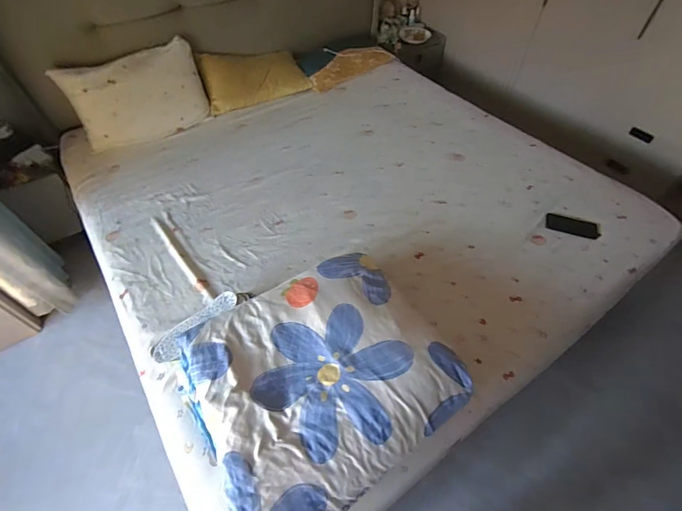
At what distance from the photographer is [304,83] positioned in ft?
5.83

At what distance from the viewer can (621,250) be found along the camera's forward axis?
3.734ft

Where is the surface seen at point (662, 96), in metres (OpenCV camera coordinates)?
(1.339, -0.663, 1.510)

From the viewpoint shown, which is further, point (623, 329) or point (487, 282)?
point (623, 329)

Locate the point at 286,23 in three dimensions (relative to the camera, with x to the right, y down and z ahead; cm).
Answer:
(-26.0, -110.6, 172.3)

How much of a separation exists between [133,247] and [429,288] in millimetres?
994

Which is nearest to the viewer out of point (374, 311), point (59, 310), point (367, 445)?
point (367, 445)

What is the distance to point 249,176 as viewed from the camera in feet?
4.77

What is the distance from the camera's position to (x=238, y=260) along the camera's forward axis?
118.6 centimetres

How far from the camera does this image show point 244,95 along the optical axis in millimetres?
1707

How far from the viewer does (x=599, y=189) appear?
1.35m

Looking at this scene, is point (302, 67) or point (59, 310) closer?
point (59, 310)

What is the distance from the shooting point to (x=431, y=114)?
5.409 ft

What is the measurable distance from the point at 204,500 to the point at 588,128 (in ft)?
7.05

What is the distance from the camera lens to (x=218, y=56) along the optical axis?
1.61 m

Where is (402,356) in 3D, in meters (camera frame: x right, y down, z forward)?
(0.132, 0.215, 0.775)

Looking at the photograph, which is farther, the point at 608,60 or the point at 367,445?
the point at 608,60

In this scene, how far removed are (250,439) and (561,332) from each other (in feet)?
2.97

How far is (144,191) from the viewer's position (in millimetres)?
1381

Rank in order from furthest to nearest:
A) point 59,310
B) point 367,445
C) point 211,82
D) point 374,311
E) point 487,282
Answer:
point 211,82 > point 59,310 > point 487,282 > point 374,311 > point 367,445

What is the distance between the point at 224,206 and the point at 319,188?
362 millimetres

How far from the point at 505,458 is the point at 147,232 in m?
1.41

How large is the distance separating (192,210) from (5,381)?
3.253ft
